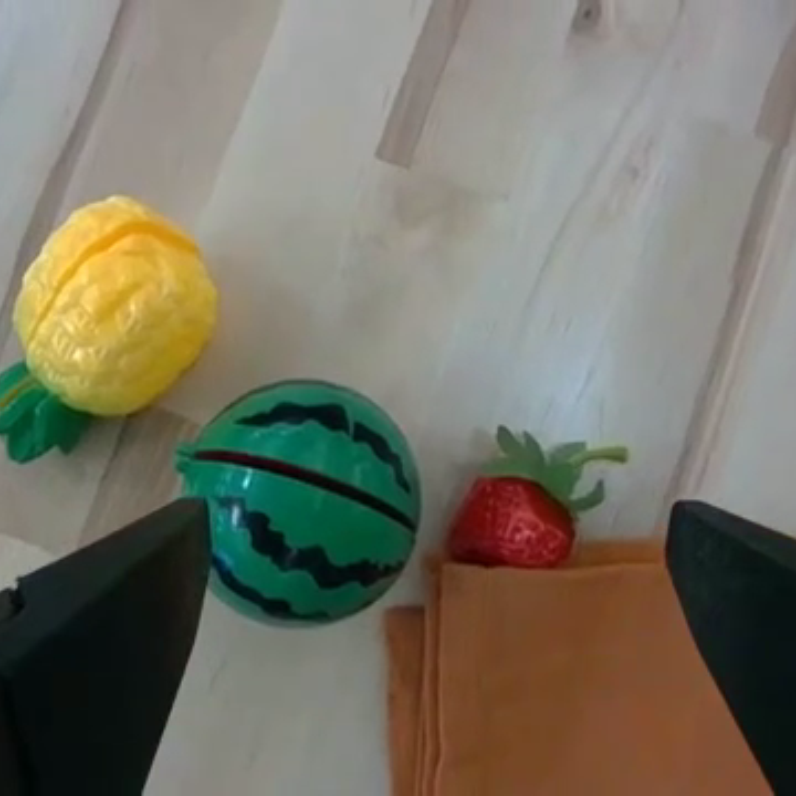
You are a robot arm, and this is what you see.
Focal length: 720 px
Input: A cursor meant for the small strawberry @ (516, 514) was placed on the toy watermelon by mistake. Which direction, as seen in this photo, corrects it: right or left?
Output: right
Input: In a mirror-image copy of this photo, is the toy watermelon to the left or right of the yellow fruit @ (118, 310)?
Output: left
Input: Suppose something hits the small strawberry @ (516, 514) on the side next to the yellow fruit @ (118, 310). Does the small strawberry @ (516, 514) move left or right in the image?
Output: right
